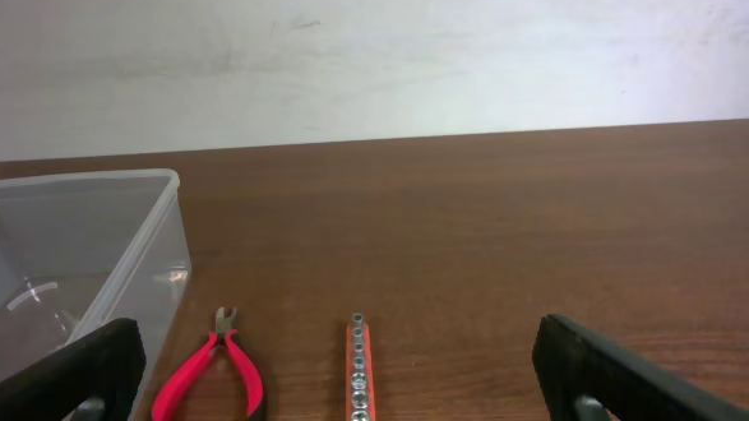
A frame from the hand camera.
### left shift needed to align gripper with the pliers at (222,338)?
yes

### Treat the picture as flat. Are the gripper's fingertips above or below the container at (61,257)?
The gripper's fingertips appear below the container at (61,257) in the picture.

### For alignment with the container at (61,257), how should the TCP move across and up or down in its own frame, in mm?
You'd move 263mm left and 151mm down.

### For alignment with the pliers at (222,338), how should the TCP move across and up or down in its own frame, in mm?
It's 88mm left and 159mm down in the gripper's frame.

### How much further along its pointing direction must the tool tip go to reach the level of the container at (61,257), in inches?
9.8in or so.

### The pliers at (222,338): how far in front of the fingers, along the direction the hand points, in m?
Around 0.156m forward.

